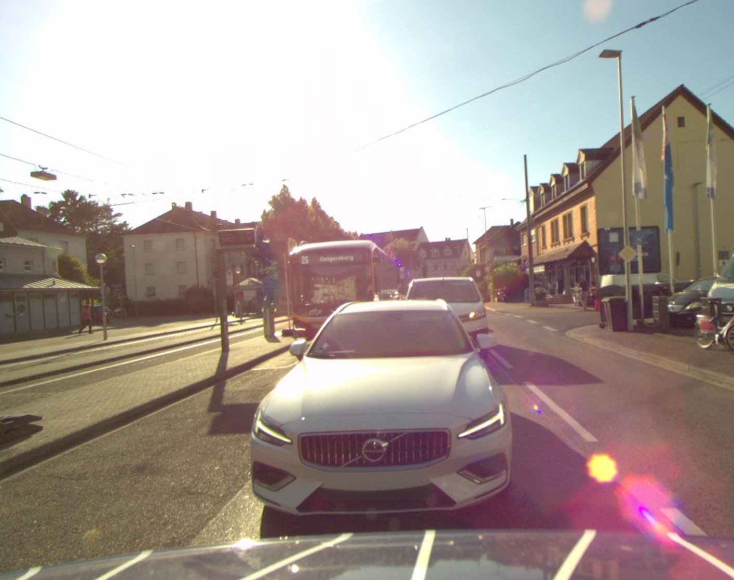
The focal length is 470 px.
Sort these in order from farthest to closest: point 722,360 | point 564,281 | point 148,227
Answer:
point 148,227
point 564,281
point 722,360

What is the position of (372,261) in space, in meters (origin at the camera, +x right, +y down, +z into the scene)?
(0.31, -0.86, 14.43)

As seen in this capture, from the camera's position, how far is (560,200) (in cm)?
3275

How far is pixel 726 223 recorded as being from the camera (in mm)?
26196

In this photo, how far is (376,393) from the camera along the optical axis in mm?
3546

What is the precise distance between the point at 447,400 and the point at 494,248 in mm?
72619

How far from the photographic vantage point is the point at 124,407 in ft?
25.3

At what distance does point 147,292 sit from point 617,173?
183 ft

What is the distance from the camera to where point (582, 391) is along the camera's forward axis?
276 inches

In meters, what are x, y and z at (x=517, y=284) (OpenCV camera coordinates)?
(13.92, -0.46, 41.27)

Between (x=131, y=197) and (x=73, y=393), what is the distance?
882cm

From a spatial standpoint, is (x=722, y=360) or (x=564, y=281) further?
(x=564, y=281)

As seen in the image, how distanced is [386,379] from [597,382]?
5450 millimetres

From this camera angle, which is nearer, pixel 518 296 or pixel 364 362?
pixel 364 362

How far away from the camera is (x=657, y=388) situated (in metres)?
7.06

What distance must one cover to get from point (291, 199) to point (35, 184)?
156 ft

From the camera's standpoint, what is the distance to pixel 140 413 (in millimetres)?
7193

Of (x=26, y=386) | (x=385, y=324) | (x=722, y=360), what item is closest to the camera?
(x=385, y=324)

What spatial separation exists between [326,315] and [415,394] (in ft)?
35.9

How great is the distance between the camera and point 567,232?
1319 inches

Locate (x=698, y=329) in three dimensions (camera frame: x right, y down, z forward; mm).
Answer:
(7088, 843, 9143)

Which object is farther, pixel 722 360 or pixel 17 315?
pixel 17 315

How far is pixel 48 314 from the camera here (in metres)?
31.7
